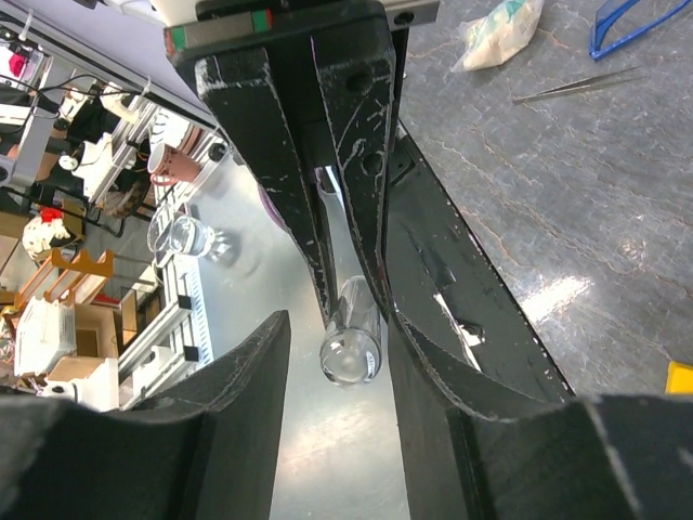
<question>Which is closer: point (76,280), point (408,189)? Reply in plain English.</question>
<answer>I'd say point (408,189).</answer>
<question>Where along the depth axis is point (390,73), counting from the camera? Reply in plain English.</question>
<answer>About 118 millimetres from the camera.</answer>
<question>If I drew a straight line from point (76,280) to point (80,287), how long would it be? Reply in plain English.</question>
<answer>They're about 54 millimetres apart.</answer>
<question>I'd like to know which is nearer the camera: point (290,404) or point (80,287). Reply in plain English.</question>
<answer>That's point (290,404).</answer>
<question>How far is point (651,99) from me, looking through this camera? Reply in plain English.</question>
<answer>Point (651,99) sits about 367 millimetres away.</answer>
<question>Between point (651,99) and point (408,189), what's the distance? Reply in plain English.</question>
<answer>Approximately 250 millimetres.</answer>
